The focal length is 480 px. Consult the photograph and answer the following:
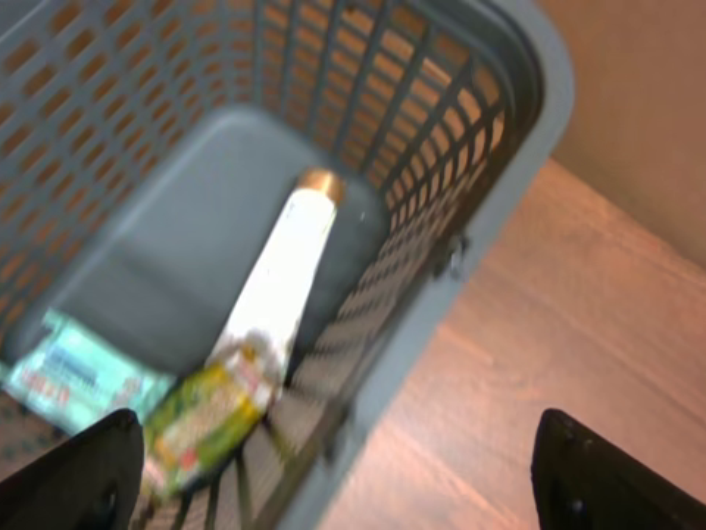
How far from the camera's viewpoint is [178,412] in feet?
1.277

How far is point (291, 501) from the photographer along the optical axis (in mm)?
200

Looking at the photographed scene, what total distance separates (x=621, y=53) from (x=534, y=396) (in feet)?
1.172

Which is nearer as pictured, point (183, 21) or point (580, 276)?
point (183, 21)

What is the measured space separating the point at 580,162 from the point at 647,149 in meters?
0.075

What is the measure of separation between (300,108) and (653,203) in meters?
0.432

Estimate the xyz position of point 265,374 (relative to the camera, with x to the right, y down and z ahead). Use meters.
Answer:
(-0.075, 0.093, 0.403)

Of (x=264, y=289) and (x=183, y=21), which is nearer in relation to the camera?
(x=183, y=21)

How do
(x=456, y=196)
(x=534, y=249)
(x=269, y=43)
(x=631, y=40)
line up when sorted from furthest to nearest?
1. (x=534, y=249)
2. (x=631, y=40)
3. (x=269, y=43)
4. (x=456, y=196)

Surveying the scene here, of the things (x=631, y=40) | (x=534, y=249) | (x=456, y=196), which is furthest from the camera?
(x=534, y=249)

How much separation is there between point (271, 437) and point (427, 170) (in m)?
0.245

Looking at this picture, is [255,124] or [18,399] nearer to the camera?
[18,399]

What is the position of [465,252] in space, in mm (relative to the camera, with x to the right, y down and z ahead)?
(55, -6, 239)

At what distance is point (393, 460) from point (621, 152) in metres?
0.427

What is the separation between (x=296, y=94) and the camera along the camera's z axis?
45.2cm

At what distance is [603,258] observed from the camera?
0.578 metres

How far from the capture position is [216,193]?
1.594 ft

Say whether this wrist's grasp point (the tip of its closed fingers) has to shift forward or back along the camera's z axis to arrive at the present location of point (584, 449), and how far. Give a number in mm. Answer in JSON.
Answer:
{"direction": "back", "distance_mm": 18}

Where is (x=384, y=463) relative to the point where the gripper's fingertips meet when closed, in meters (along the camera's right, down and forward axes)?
(0.037, 0.163, 0.380)

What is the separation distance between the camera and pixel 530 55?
281mm

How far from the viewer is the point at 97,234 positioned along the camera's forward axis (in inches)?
17.36

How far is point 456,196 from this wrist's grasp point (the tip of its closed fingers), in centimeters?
23.7

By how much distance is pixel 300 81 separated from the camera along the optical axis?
0.433 m

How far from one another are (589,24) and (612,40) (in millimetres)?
28

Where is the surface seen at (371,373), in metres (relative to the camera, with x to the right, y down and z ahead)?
(0.008, 0.050, 0.223)

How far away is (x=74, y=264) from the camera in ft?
1.417

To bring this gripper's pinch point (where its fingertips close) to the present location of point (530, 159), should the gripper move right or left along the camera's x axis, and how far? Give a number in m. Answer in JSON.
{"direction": "right", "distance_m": 0.102}
